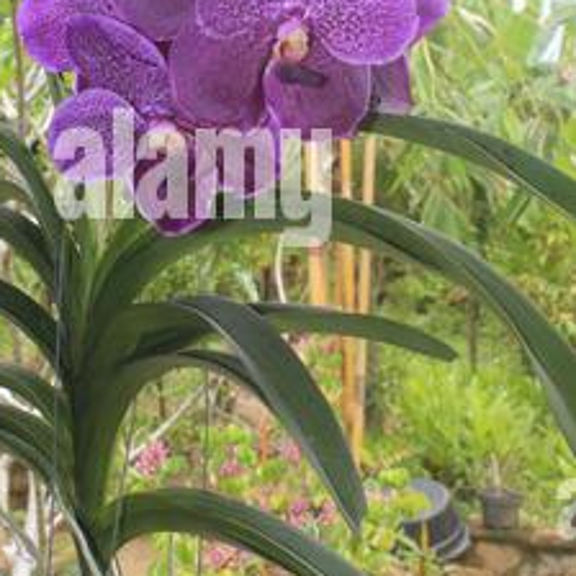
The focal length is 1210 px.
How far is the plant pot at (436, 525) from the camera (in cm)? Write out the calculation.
Edge pixels: (437, 481), (437, 559)
Physical span ≈ 17.5 cm
Apparent span = 559 − 481 = 78 px
Distance from the camera = focal length × physical span ÷ apparent span = 1210 × 17.5 ÷ 78 = 271.5 cm
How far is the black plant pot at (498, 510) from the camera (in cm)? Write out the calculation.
Edge pixels: (500, 488), (500, 533)
Physical span ≈ 10.5 cm
Apparent span = 533 − 488 = 45 px
Distance from the camera = focal length × physical span ÷ apparent span = 1210 × 10.5 ÷ 45 = 282.3 cm
